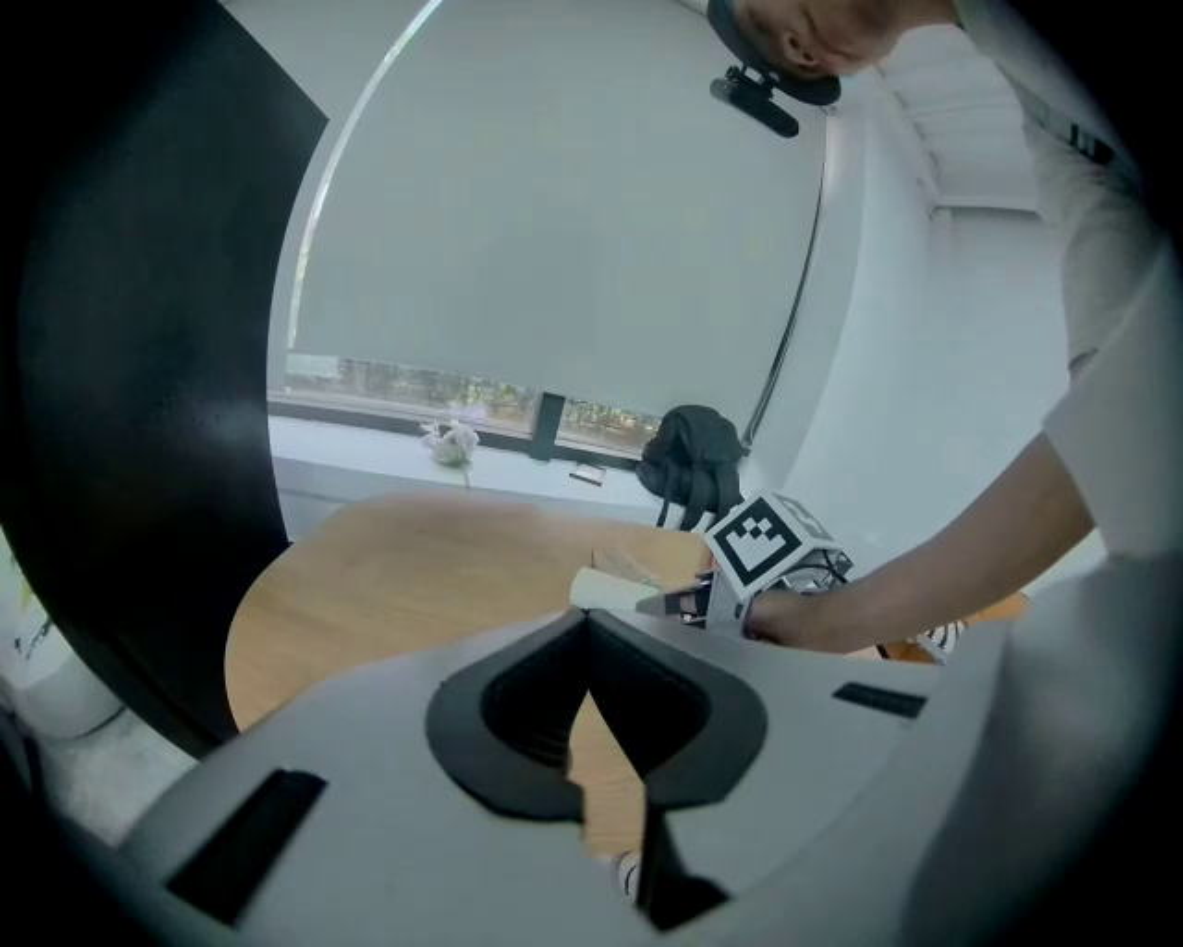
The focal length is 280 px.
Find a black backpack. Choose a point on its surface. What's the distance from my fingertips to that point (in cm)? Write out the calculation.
Where the fingertips would meet: at (602, 604), depth ≈ 11.0 cm
Black backpack: at (692, 455), depth ≈ 87.8 cm
Forward = object depth − fingertip depth = 87.8 − 11.0 = 76.8 cm
Right of the fingertips ≈ 35.1 cm
Down from the fingertips ≈ -12.0 cm
Straight-line distance = √(forward² + right² + down²) = √(76.8² + 35.1² + (-12.0)²) = 85.3 cm
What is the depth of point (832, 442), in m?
0.964
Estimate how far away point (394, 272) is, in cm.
56.1
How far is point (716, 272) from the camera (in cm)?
78.1
